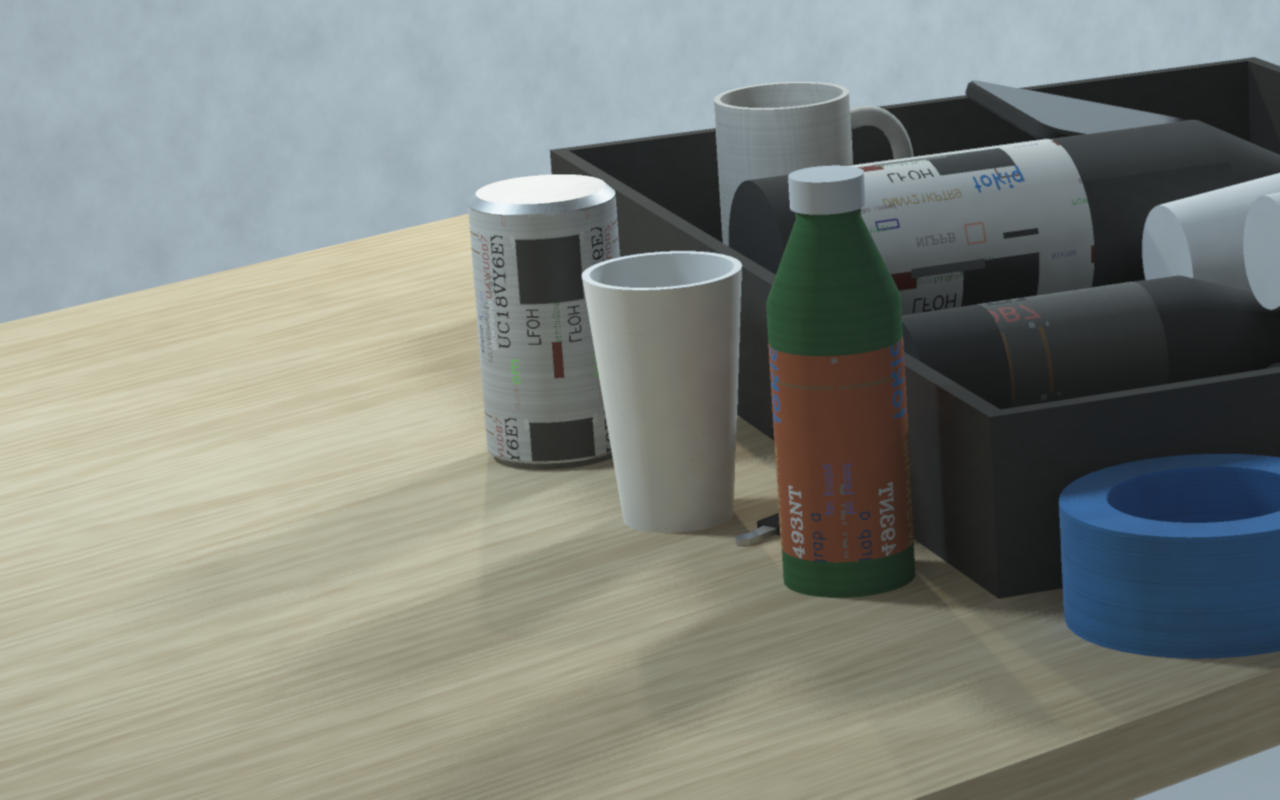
Q1. how far away is point 1044,158 from the camera in this shot
A: 15ft
B: 7ft
A1. B: 7ft

Q2. Which is the more faraway one, point 1048,221 or the bottle located at 839,398?
A: point 1048,221
B: the bottle located at 839,398
A2. A: point 1048,221

Q3. Point 85,174 or point 877,363: which one is nearer the camera?
A: point 85,174
B: point 877,363
A3. B: point 877,363

Q4. Work out which of point 1143,389 and point 736,247 is closer to the camera.
A: point 736,247
B: point 1143,389
A4. B: point 1143,389

Q5. Along the viewing direction, how far away is point 1123,206?
A: 18ft
B: 28ft
C: 11ft
D: 7ft
A5. D: 7ft

